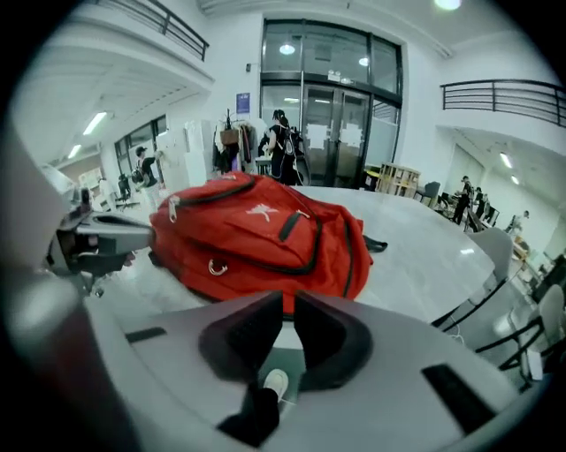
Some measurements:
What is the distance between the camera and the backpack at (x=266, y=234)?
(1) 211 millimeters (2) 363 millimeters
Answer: 1
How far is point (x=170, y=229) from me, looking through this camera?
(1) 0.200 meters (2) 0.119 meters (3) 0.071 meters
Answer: 1
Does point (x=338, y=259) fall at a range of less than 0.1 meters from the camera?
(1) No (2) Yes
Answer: 1
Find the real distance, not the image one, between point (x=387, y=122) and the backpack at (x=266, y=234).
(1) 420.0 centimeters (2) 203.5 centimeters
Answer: 1
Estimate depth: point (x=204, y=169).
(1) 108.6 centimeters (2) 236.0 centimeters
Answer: 2
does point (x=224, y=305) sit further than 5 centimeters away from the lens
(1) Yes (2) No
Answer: 1
